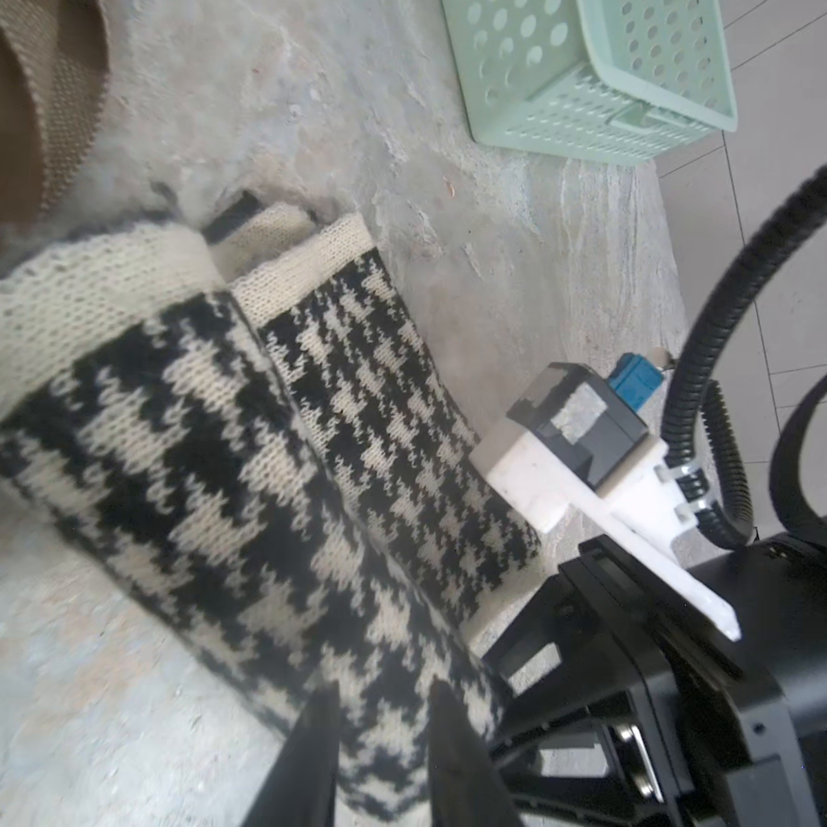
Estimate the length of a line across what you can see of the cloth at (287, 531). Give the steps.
True size ~ 17.7 cm
Endpoints: (4, 278), (496, 717)
Size in the image = sqrt((496 - 4)**2 + (717 - 278)**2) = 659 px
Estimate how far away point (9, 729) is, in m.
0.134
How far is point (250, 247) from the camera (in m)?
0.190
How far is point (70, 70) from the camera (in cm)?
14.8
